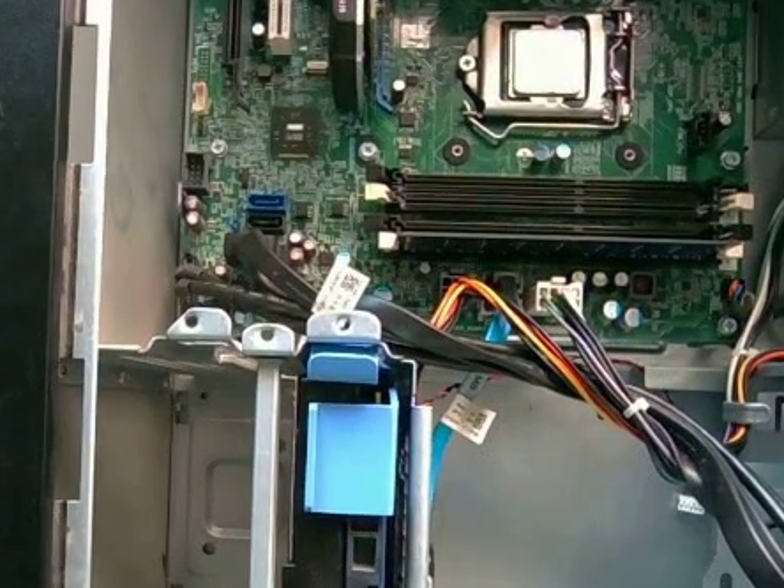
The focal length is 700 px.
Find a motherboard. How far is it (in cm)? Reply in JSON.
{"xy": [521, 126], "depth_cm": 30.1}
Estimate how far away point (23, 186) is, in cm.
15.0
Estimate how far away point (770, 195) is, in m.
0.31
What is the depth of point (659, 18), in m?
0.30
